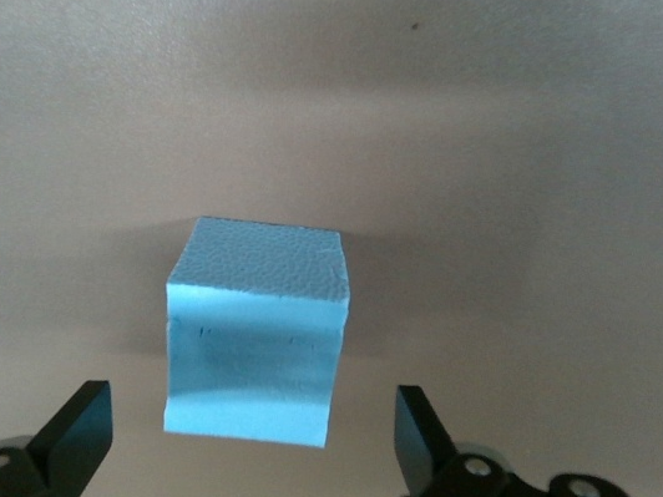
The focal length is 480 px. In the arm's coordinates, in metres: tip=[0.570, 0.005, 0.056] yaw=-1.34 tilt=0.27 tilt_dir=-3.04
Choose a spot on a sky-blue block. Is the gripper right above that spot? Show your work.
Sky-blue block: at (257, 290)
Spot straight below the gripper: (253, 413)
Gap right in the image ≈ 0.004 m
Gap up in the image ≈ 0.047 m
Image right, in the arm's axes = (cos(yaw), sin(yaw)) = (cos(-1.34), sin(-1.34)) = (0.229, -0.973)
Image up, in the arm's axes = (-sin(yaw), cos(yaw)) = (0.973, 0.229)
Move = gap right × image right + gap up × image up = 0.004 × (0.229, -0.973) + 0.047 × (0.973, 0.229) = (0.047, 0.007) m
New position = tip + move = (0.570, 0.005) + (0.047, 0.007) = (0.617, 0.012) m
Distance to move = √(0.047² + 0.007²) = 0.048 m
Lined up (within 0.02 m)? 0.048 ≥ 0.02, so no
